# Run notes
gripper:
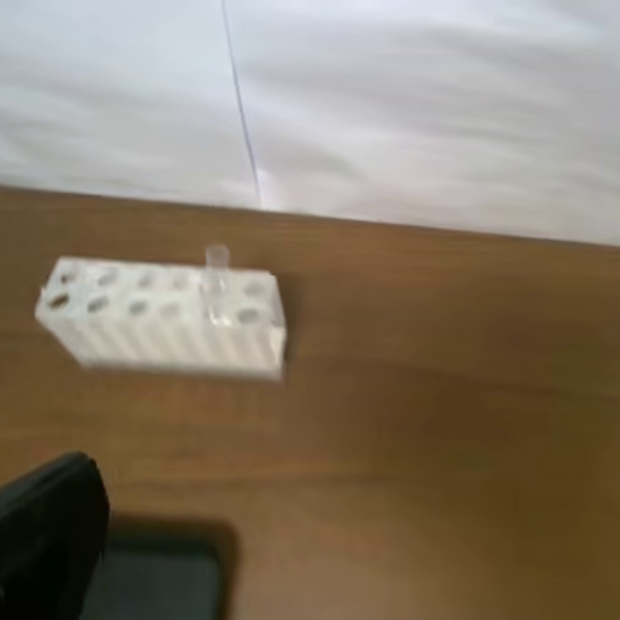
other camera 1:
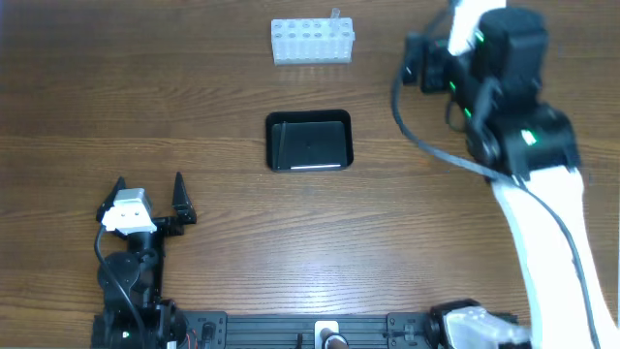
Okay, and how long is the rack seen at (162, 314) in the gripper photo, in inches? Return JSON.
{"value_in": 7.5}

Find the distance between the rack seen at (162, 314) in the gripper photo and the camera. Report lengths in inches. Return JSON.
{"value_in": 17.1}

